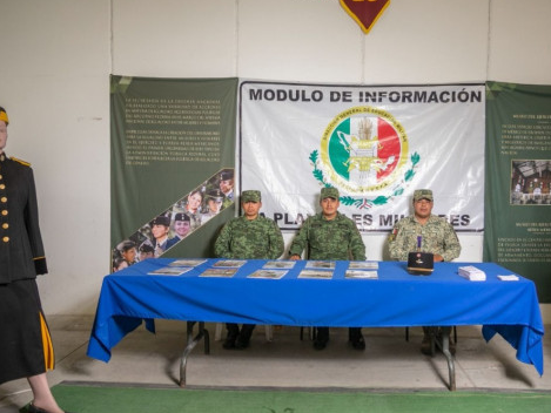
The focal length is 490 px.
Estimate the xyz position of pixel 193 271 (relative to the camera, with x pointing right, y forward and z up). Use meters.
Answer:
(-0.45, 2.77, -0.36)

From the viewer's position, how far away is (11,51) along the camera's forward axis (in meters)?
4.17

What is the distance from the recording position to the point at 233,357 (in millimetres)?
3176

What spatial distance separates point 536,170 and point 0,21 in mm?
4399

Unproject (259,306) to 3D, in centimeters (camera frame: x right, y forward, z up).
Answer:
(-8, 255, -52)

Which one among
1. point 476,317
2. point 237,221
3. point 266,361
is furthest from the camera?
point 237,221

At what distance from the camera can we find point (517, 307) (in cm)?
240

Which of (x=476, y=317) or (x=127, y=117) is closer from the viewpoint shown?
(x=476, y=317)

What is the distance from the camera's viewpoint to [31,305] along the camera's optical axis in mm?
2271

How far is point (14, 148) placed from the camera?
13.7 ft

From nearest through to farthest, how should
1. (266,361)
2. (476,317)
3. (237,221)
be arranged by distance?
(476,317)
(266,361)
(237,221)

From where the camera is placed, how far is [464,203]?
382cm

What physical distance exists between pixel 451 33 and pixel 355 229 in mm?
1717

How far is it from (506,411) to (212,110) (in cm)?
292

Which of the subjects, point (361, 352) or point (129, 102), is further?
point (129, 102)

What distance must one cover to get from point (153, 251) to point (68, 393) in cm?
149

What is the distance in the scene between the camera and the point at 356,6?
3854mm

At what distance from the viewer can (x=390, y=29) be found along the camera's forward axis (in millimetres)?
3850

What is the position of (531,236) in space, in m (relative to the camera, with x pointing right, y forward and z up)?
(2.05, 3.77, -0.24)

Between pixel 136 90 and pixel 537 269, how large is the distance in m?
3.48

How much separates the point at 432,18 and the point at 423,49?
0.82 ft

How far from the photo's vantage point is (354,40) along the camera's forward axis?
3885 millimetres

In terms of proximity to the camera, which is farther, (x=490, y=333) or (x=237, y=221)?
(x=237, y=221)
